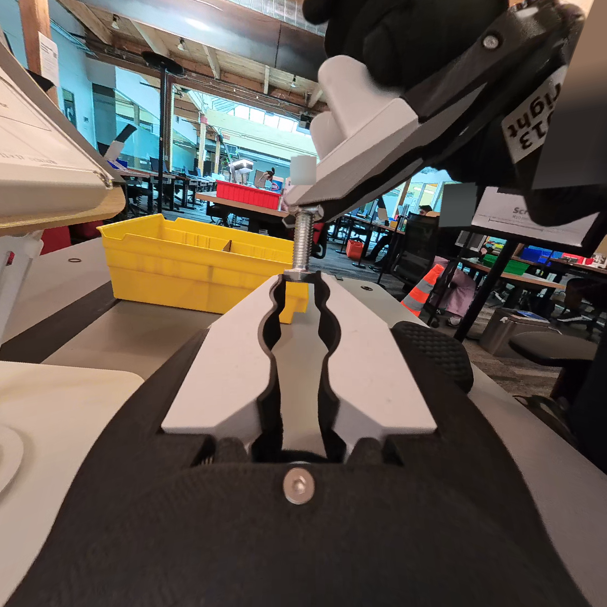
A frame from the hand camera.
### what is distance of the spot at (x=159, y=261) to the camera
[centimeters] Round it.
Looks like 36 centimeters.

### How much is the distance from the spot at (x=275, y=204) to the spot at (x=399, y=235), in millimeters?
About 2600 millimeters, straight-line.

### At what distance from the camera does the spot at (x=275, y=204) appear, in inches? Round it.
Roughly 69 inches from the viewpoint.

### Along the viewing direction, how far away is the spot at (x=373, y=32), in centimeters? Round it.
I'd say 12 centimeters.

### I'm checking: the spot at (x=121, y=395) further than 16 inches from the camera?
No

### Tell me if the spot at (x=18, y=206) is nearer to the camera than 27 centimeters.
Yes

